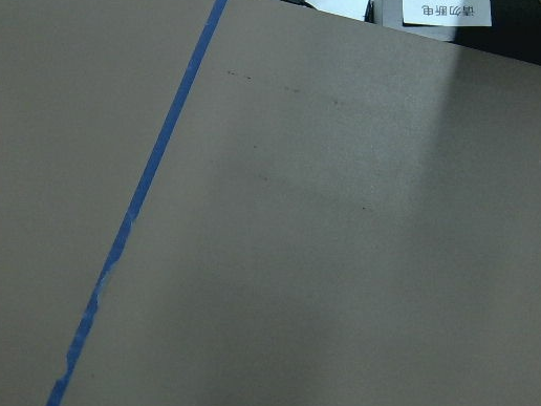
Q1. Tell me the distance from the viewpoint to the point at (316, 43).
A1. About 41.9 cm.

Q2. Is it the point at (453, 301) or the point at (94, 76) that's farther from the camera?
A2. The point at (94, 76).

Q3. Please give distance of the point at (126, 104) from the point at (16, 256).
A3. About 15.4 cm.

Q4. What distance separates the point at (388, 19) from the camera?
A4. About 45.5 cm.

